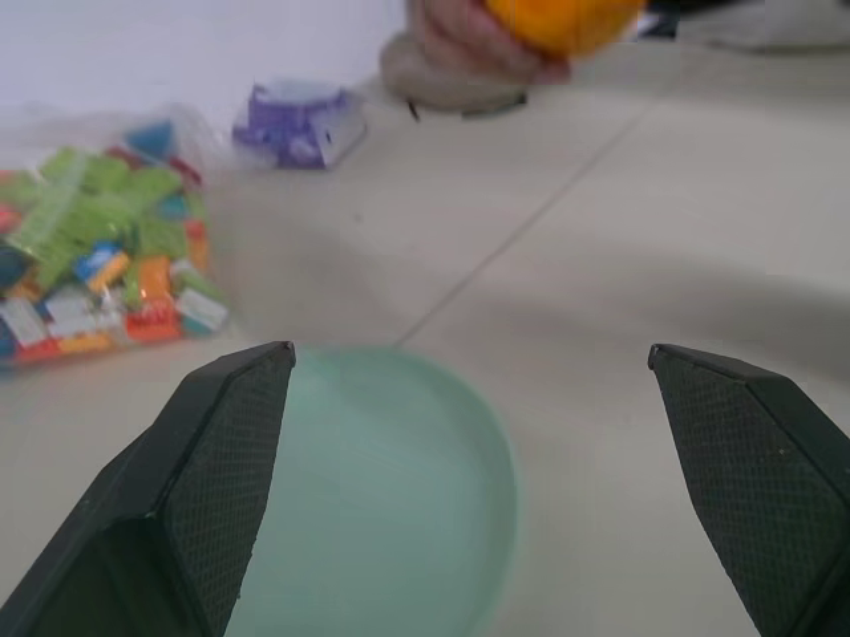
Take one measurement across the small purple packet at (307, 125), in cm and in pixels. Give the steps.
Physical span: about 14.0 cm
Opposite edges: (237, 120), (366, 130)
Span in the image = sqrt((366 - 237)^2 + (130 - 120)^2) = 129 px
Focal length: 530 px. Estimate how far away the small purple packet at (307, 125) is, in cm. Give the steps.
Depth = focal length * physical span / span in the image = 530 * 14.0 / 129 = 57.5 cm
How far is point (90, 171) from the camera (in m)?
0.402
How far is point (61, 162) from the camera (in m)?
0.414
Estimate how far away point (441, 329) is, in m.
0.349
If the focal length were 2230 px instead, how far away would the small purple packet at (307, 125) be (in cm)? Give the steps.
Depth = focal length * physical span / span in the image = 2230 * 14.0 / 129 = 242.0 cm
